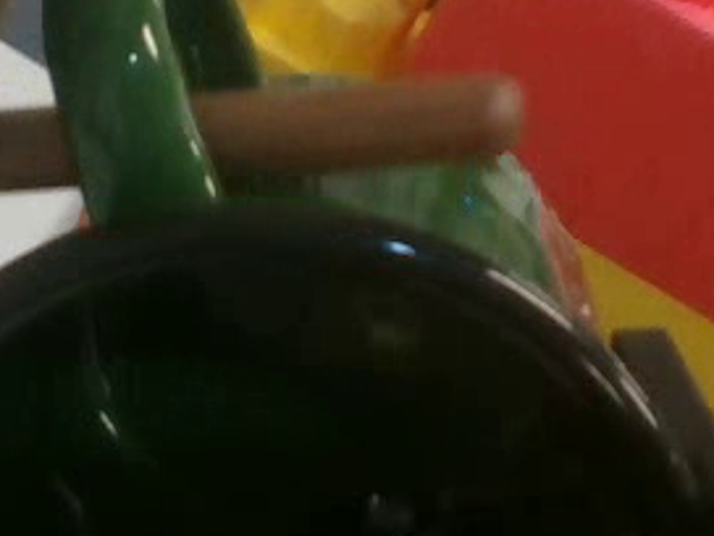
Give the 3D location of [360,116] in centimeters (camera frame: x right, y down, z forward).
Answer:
(0.0, -1.6, 16.2)

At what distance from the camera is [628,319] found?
90.5cm

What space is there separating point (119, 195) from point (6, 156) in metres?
0.019

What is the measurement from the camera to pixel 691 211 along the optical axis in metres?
0.858

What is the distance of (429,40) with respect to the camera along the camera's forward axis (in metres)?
0.863

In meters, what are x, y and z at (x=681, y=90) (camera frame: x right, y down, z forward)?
(0.169, -0.093, 0.826)

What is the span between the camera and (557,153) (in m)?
0.868

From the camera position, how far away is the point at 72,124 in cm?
15.2

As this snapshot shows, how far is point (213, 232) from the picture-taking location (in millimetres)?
147

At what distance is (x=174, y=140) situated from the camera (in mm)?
150

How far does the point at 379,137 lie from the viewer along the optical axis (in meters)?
0.162

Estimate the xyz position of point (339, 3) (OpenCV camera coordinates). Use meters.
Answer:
(-0.010, -0.152, 0.907)

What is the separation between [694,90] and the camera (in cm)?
82.4
